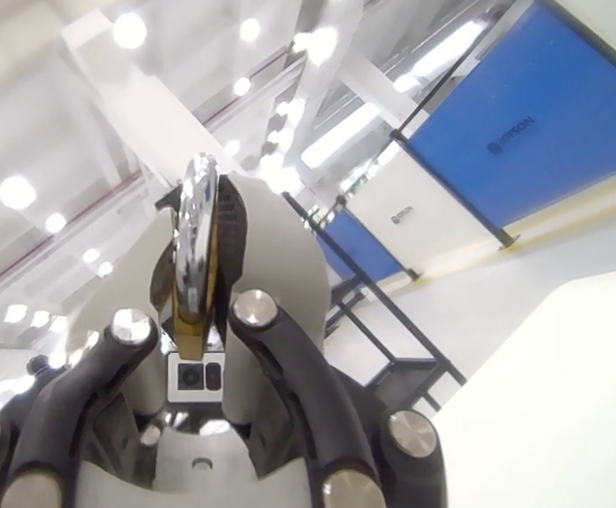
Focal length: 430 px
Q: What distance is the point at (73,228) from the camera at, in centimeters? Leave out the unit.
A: 461.9
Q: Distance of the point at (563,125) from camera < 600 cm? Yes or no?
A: yes
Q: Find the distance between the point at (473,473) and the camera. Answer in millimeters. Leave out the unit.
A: 478
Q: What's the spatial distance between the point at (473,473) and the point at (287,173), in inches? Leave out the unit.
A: 222.3
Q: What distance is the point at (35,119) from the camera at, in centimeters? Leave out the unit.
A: 312.1
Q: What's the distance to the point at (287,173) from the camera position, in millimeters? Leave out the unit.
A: 5944
